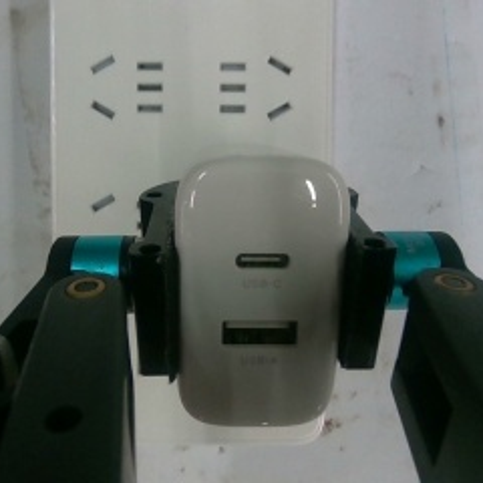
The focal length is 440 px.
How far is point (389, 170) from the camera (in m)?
0.164
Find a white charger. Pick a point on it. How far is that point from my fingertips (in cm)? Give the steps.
Where the fingertips would meet: pixel (243, 266), depth ≈ 11.2 cm
White charger: pixel (264, 216), depth ≈ 9.1 cm
Forward = object depth − fingertip depth = 9.1 − 11.2 = -2.1 cm
Right of the fingertips ≈ 0.3 cm
Down from the fingertips ≈ -1.2 cm
Total distance = √(forward² + right² + down²) = √((-2.1)² + 0.3² + (-1.2)²) = 2.4 cm
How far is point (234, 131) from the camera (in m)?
0.134
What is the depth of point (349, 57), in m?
0.162
